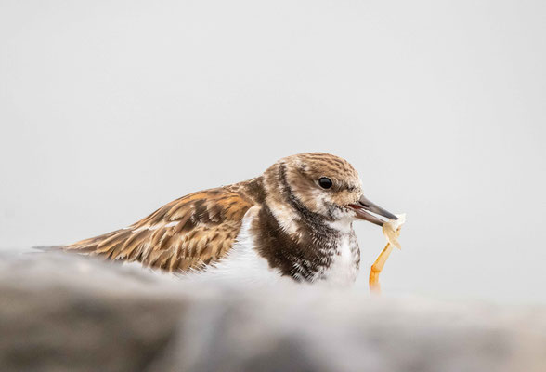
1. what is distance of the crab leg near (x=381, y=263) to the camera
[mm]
420 millimeters
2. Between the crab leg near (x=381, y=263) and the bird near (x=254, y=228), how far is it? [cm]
6.3 centimeters
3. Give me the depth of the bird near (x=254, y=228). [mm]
446 millimeters
